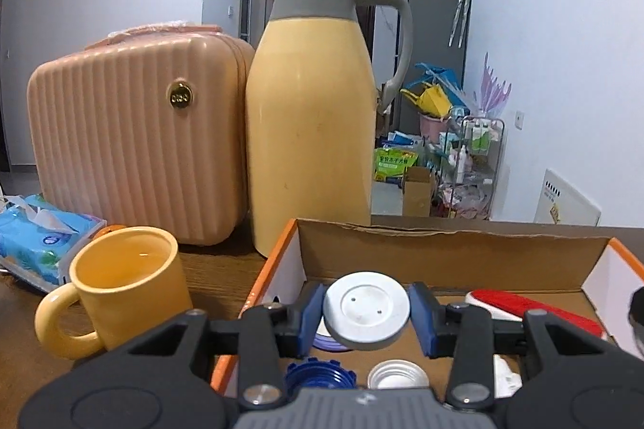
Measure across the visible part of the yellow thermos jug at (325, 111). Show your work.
Actual span: about 13.5 cm
Opposite edges: (245, 100), (376, 118)
Span in pixels = sqrt((376 - 245)^2 + (118 - 100)^2) = 132 px
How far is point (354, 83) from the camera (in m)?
0.332
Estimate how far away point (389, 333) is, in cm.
12.4
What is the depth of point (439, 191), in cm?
224.1
